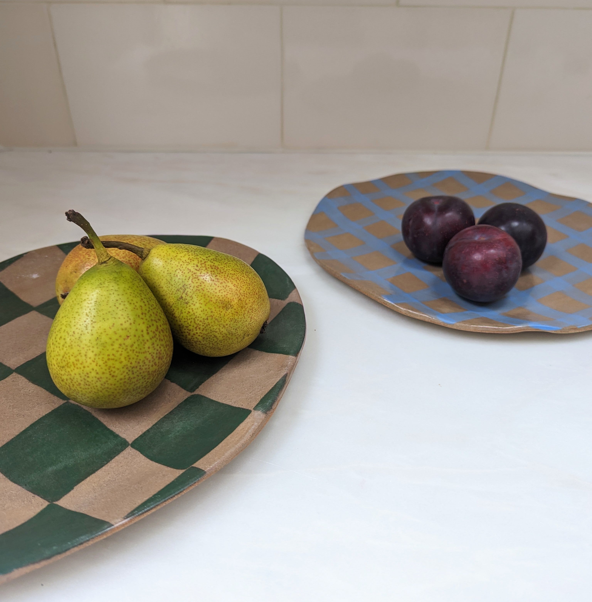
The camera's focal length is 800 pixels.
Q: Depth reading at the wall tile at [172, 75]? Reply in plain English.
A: 0.788 meters or so.
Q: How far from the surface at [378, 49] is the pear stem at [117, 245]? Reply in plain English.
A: 0.412 meters or so.
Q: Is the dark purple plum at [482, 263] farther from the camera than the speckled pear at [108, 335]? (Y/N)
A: Y
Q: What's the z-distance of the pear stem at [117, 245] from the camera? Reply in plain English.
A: The camera is 0.465 meters from the pear stem at [117, 245].
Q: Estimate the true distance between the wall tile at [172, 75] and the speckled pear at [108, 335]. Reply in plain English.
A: It comes to 0.439 meters.
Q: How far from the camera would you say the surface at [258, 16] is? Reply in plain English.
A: Depth: 0.754 meters.
